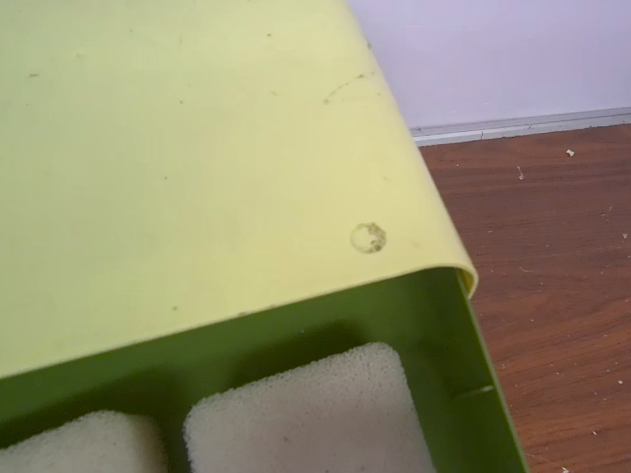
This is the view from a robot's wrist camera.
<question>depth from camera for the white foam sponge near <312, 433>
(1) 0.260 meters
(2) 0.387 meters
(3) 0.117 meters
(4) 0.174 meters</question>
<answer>(3)</answer>
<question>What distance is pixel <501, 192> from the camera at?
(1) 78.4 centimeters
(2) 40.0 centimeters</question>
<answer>(2)</answer>
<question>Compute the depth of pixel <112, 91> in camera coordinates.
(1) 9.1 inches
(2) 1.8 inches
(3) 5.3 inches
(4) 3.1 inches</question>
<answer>(3)</answer>
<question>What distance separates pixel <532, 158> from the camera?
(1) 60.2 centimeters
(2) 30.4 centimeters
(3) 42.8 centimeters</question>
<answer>(3)</answer>
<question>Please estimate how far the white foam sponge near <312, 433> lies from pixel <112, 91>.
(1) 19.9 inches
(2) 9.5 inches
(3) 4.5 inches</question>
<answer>(3)</answer>
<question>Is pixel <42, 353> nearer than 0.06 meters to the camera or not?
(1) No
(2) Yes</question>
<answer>(1)</answer>
